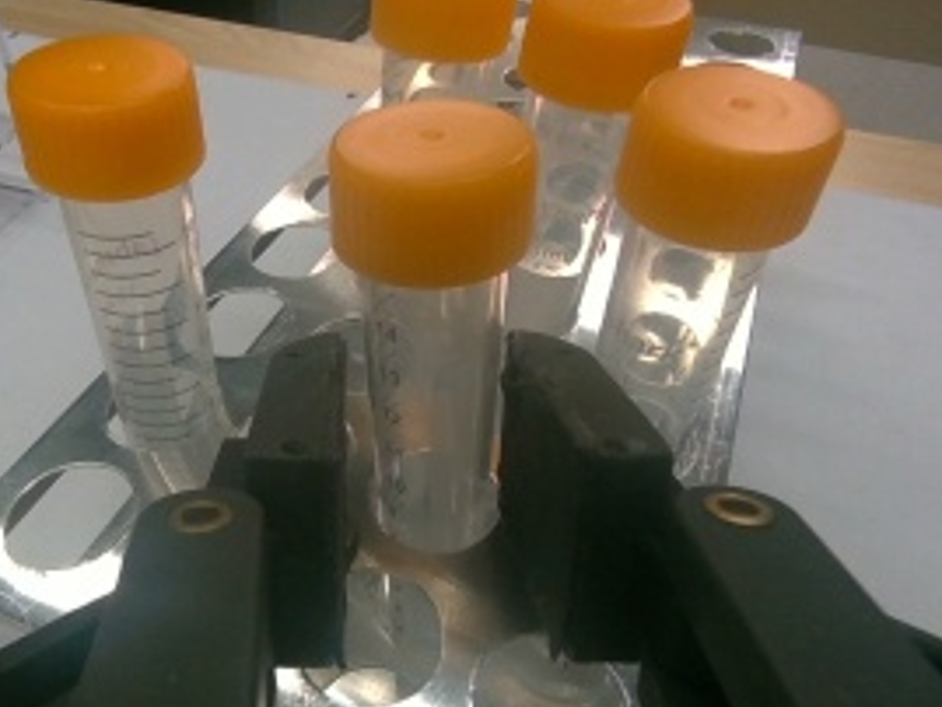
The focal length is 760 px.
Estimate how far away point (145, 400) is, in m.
0.114
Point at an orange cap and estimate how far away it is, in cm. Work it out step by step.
Location: (106, 106)
Endpoints: (16, 129), (197, 106)
Size in the image = sqrt((197 - 16)^2 + (129 - 106)^2) = 182 px
True size: about 2.0 cm
Depth = focal length * true size / size in the image = 760 * 2.0 / 182 = 8.4 cm
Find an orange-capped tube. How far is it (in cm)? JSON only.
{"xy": [425, 236], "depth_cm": 6.5}
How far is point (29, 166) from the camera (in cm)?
8.7
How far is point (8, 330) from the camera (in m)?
0.247
